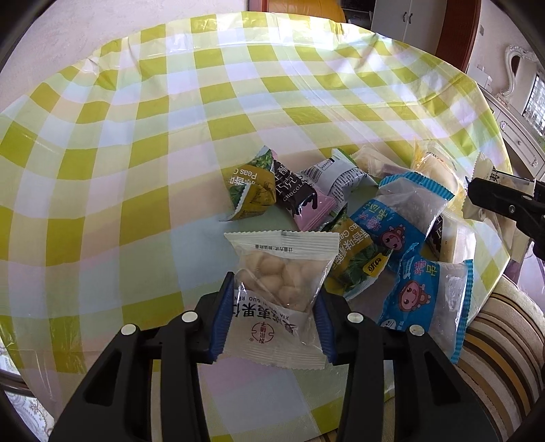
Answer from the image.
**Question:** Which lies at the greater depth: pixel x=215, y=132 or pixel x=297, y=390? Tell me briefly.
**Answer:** I think pixel x=215, y=132.

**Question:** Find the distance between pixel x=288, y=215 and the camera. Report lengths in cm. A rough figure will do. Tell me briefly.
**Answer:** That's 18cm.

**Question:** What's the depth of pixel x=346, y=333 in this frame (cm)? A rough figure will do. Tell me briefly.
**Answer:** Roughly 7cm.

